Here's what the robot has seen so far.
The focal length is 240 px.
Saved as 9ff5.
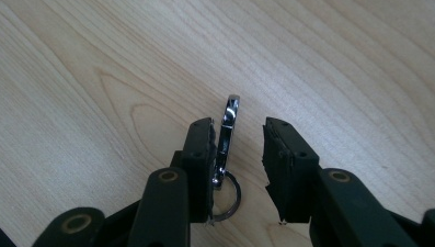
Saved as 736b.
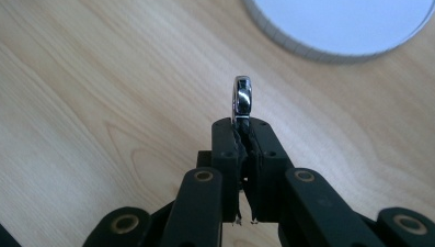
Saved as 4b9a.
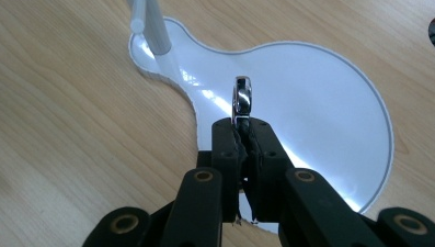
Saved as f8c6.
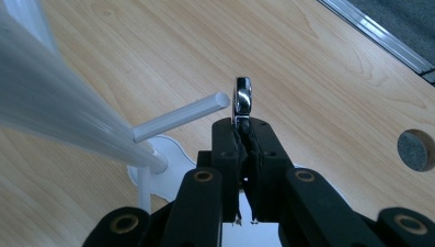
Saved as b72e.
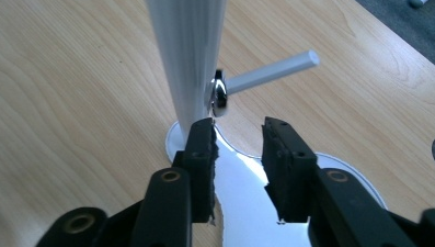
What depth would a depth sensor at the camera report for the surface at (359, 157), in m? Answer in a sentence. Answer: The surface at (359, 157) sits 0.260 m from the camera.
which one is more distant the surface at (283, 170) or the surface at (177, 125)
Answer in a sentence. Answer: Of the surface at (283, 170) and the surface at (177, 125), the one sitting further away is the surface at (177, 125).
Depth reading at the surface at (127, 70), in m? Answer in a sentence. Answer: The distance between the lens and the surface at (127, 70) is 0.269 m.
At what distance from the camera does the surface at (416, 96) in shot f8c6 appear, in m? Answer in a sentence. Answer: Seen from the camera, the surface at (416, 96) in shot f8c6 lies at a depth of 0.288 m.
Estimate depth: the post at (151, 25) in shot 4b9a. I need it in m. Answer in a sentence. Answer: Measured from the camera, the post at (151, 25) in shot 4b9a is 0.182 m away.
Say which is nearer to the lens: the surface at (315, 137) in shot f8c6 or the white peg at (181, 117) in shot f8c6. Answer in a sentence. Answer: The surface at (315, 137) in shot f8c6 and the white peg at (181, 117) in shot f8c6 differ in depth, and the closer of them is the white peg at (181, 117) in shot f8c6.
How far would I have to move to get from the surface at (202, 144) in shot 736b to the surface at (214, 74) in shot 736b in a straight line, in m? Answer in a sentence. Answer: Going straight from the surface at (202, 144) in shot 736b to the surface at (214, 74) in shot 736b covers 0.057 m.
